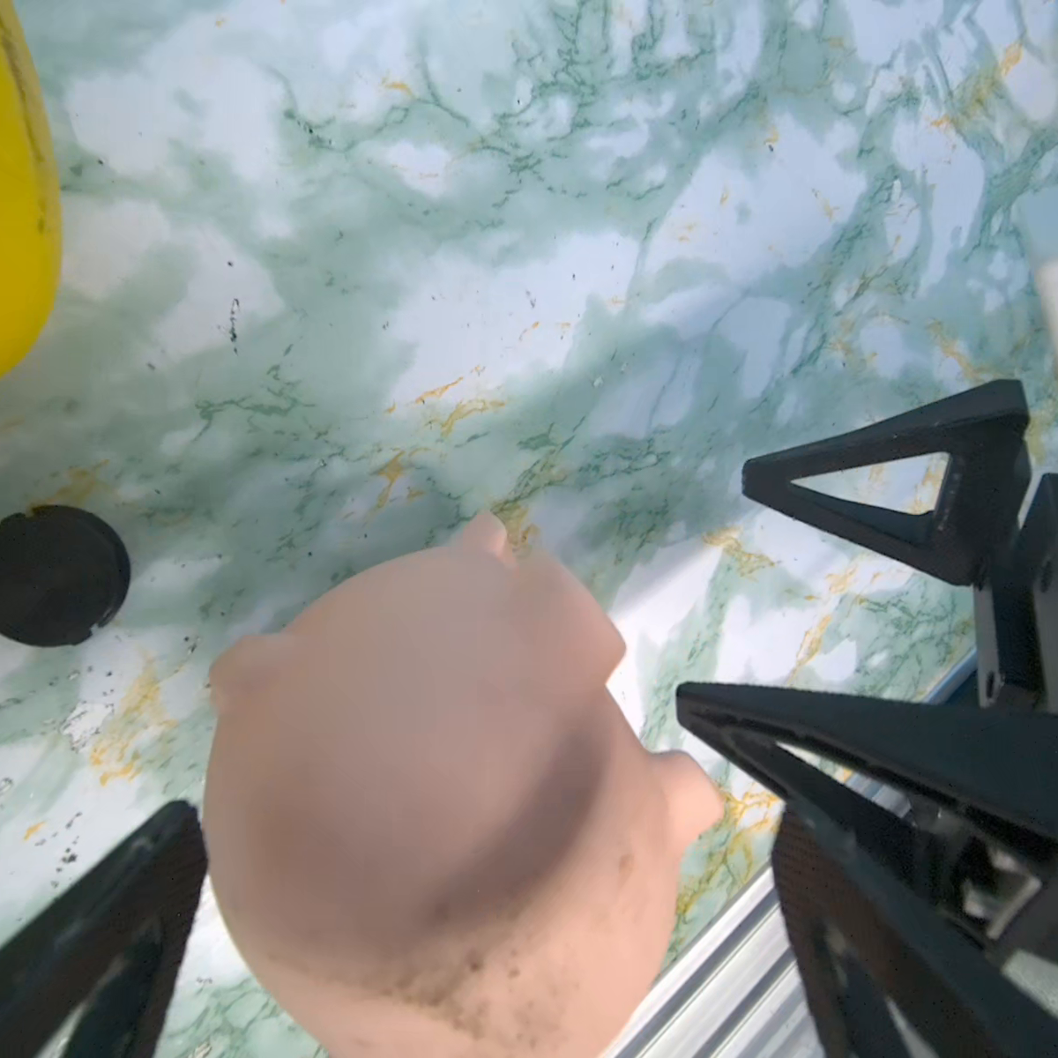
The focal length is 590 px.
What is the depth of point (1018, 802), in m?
0.105
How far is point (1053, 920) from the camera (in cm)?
10.6
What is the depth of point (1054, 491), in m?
0.164
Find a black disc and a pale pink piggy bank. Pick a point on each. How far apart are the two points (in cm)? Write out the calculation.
Black disc: pixel (52, 567), depth: about 15.8 cm
Pale pink piggy bank: pixel (369, 711), depth: about 11.0 cm
Offset in the image plane: about 9.6 cm
Depth offset = 15.8 - 11.0 = 4.8 cm
Straight-line distance = sqrt(offset in the image plane^2 + depth offset^2) = sqrt(9.6^2 + 4.8^2) = 10.7 cm
